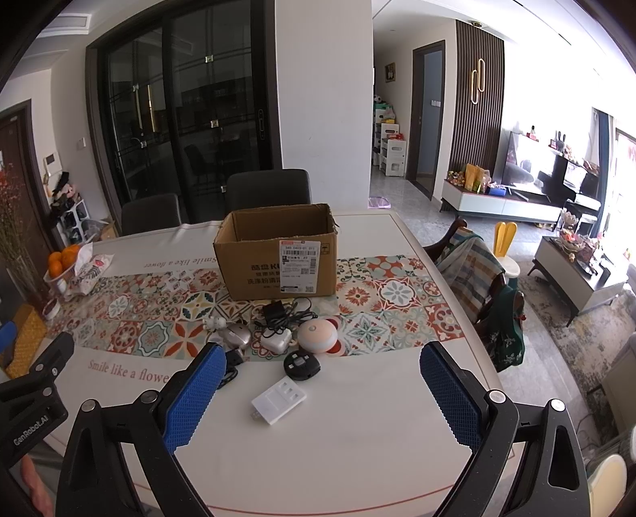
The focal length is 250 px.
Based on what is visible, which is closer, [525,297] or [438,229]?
[525,297]

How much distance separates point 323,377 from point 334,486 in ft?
0.599

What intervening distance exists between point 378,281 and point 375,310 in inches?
3.67

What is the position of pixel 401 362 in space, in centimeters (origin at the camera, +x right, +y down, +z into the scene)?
(14.5, 17.9, 38.8)

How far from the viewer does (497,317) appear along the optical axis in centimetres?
42.8

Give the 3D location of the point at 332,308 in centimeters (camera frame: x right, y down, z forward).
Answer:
(3.0, 10.2, 50.3)

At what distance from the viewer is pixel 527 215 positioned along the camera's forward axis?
7.266ft

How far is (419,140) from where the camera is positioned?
325.3cm

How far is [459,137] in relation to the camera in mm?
2137

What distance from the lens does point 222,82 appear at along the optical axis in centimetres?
128.1

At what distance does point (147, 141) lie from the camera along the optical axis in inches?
57.19

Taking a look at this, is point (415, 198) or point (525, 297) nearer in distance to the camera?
point (525, 297)

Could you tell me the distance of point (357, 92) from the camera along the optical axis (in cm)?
131.5

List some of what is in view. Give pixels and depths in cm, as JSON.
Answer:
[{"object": "counter", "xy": [359, 461], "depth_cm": 25.6}]

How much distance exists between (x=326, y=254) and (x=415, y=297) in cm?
22.8

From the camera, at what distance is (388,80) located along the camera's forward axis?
3468 millimetres

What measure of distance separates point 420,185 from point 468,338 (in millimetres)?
3427

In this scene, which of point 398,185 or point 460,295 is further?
point 398,185
